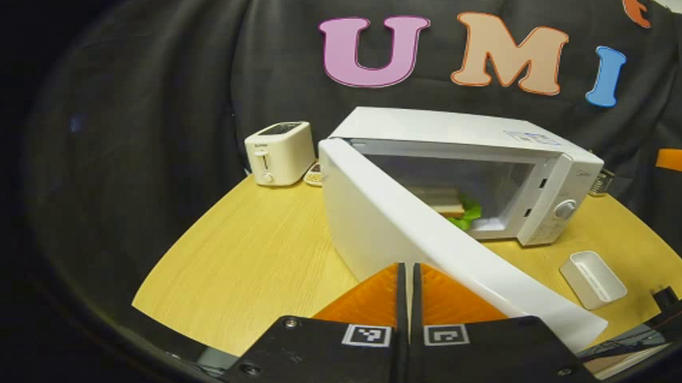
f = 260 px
How much larger is the depth of the white toaster at (279,153) than that of the open door at (410,235)?
[1] 246 mm [2] 447 mm [3] 812 mm [4] 1476 mm
2
distance from camera to the spot at (558,215)?
[1] 302 mm [2] 170 mm
1
Does the spot at (562,320) appear deeper in the image than the spot at (517,210)?
[1] Yes [2] No
2
How far away from the viewer does the spot at (481,318) sit?
[1] 80 mm [2] 167 mm [3] 38 mm [4] 348 mm
1
how about the spot at (349,235), is it farther than 150 mm from the camera
[1] Yes [2] No
1
How far is it from the white toaster at (279,153) over to the spot at (517,210)?
[1] 527 mm [2] 371 mm
1
What margin of depth does the spot at (307,210) have over the spot at (347,128)?
[1] 197 mm [2] 1988 mm [3] 425 mm [4] 920 mm
1
